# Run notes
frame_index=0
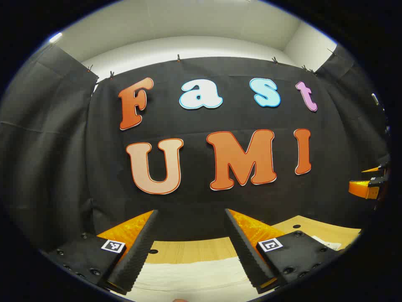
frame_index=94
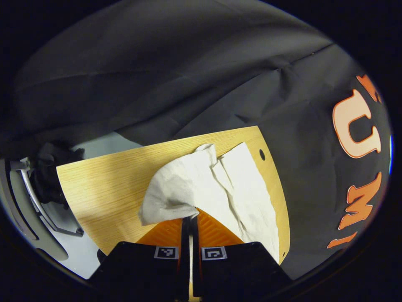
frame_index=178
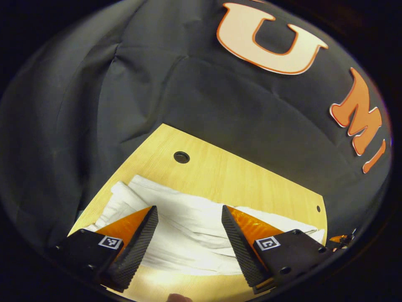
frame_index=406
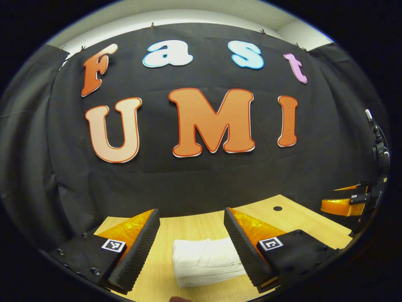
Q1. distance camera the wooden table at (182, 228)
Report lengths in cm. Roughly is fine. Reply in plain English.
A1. The depth at the wooden table at (182, 228) is 43 cm.

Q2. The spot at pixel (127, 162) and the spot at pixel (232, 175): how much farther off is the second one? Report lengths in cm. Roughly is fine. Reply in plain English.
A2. The difference in camera distance, the spot at pixel (232, 175) minus the spot at pixel (127, 162), is 10 cm.

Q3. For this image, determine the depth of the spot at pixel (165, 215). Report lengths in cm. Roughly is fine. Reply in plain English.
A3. The spot at pixel (165, 215) sits 53 cm from the camera.

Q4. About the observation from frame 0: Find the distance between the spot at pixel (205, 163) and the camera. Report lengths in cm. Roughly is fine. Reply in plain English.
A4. In camera coordinates, the spot at pixel (205, 163) has a depth of 61 cm.

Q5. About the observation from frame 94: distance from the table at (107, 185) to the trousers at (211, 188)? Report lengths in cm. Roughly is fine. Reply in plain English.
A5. The Euclidean distance from the table at (107, 185) to the trousers at (211, 188) measures 18 cm.

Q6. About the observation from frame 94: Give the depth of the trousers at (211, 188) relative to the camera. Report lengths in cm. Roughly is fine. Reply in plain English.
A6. Seen from the camera, the trousers at (211, 188) lie at a depth of 24 cm.

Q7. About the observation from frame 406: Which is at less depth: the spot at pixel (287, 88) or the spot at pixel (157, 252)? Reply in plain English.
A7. Of the spot at pixel (287, 88) and the spot at pixel (157, 252), the lower depth value goes to the spot at pixel (157, 252).

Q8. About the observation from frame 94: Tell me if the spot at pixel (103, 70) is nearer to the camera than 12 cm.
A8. no

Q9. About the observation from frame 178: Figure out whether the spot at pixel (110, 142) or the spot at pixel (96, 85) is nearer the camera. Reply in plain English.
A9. Between the spot at pixel (96, 85) and the spot at pixel (110, 142), the one more in the foreground is the spot at pixel (96, 85).

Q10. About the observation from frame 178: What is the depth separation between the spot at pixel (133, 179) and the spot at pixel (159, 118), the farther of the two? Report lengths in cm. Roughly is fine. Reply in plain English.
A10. Relative to the camera, the spot at pixel (159, 118) is deeper than the spot at pixel (133, 179) by 19 cm.

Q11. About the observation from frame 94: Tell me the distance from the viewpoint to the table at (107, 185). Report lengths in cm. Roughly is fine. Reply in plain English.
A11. The table at (107, 185) is at a depth of 13 cm.

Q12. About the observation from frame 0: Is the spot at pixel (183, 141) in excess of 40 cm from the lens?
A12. yes

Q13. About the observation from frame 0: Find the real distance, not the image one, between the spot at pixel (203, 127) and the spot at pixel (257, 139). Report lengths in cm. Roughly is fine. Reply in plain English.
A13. The segment joining the spot at pixel (203, 127) and the spot at pixel (257, 139) has a length of 26 cm.

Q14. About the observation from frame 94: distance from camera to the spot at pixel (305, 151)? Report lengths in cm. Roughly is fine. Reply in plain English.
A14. The camera sees the spot at pixel (305, 151) at a depth of 50 cm.

